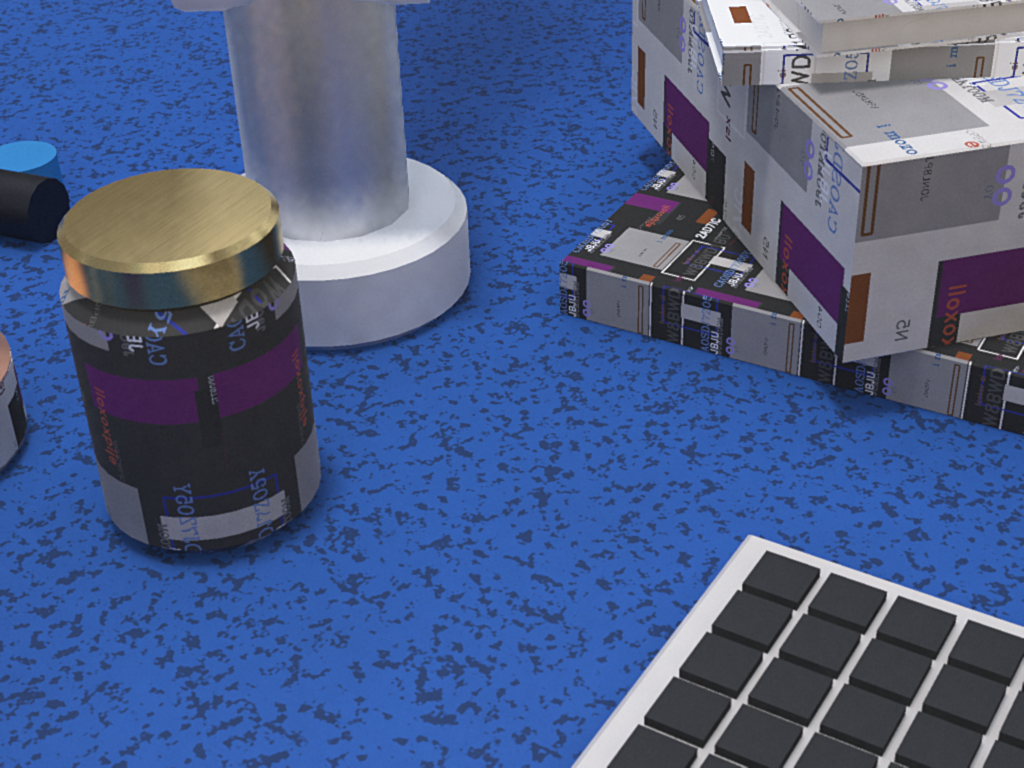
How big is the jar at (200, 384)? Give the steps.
Physical size ≈ 11.2 cm
Opposite edges: (154, 172), (236, 547)
Apparent size = √((236 - 154)² + (547 - 172)²) = 384 px
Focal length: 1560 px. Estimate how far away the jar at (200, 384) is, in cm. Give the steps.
Depth = focal length · physical size / apparent size = 1560 · 11.2 / 384 = 45.5 cm
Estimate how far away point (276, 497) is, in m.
0.459
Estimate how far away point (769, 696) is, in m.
0.386
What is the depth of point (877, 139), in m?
0.475
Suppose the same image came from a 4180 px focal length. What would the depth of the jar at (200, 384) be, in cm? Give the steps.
Depth = focal length · physical size / apparent size = 4180 · 11.2 / 384 = 121.9 cm
